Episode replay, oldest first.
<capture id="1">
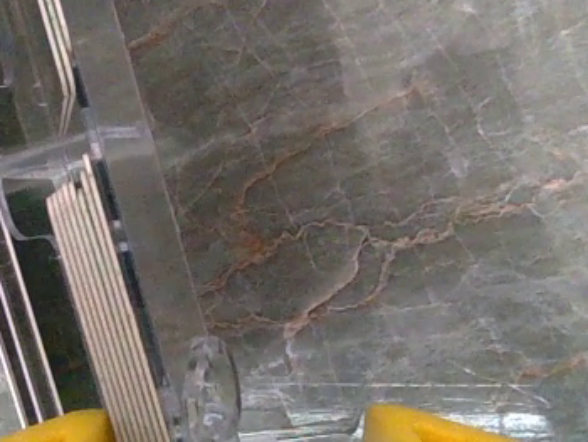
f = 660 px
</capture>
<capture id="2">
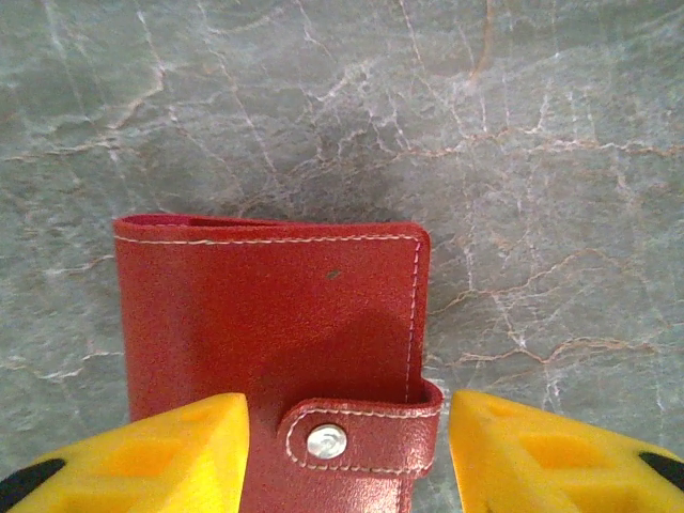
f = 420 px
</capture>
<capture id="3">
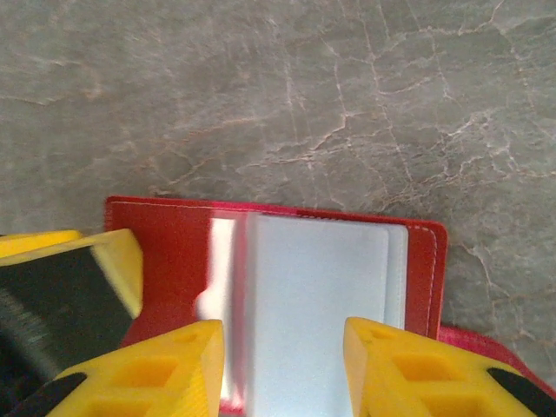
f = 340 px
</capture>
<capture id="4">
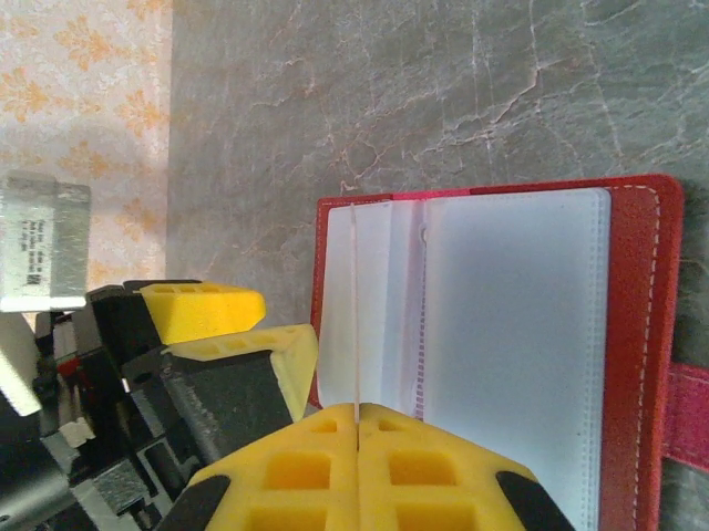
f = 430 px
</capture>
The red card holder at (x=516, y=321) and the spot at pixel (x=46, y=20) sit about 24.5in from each other.
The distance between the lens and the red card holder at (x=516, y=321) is 4.6in.
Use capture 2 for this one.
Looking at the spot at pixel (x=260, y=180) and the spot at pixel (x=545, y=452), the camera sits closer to the spot at pixel (x=545, y=452).
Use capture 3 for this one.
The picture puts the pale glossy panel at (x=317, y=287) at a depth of 5.6in.
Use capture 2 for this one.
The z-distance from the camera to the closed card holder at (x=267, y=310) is 3.6in.
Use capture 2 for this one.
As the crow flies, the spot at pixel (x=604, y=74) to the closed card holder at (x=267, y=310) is 3.9in.
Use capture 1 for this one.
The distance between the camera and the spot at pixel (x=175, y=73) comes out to 7.7in.
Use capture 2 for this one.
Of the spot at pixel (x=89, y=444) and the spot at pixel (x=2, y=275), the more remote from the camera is the spot at pixel (x=2, y=275).
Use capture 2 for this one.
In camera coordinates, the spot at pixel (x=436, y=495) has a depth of 5.1in.
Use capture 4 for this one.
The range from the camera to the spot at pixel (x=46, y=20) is 19.4in.
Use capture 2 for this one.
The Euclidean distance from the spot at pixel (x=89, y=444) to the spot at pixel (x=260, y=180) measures 2.6in.
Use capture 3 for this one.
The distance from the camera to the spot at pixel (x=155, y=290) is 6.7in.
